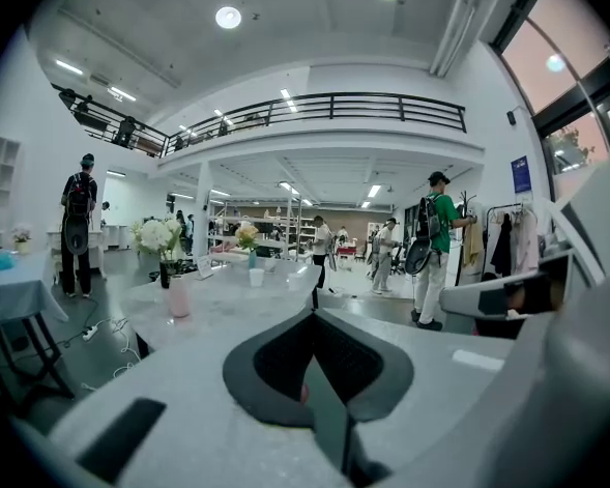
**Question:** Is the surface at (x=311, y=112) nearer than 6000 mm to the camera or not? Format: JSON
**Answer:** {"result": true}

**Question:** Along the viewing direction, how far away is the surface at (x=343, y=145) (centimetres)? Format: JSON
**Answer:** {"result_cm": 213.8}

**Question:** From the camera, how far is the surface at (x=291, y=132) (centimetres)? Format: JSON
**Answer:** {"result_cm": 227.1}

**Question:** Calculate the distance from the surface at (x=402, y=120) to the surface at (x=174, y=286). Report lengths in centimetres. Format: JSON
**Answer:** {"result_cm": 348.3}

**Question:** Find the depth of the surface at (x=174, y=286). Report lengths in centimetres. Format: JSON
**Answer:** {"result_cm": 39.7}

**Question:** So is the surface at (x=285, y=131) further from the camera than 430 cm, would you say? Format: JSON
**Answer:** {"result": false}

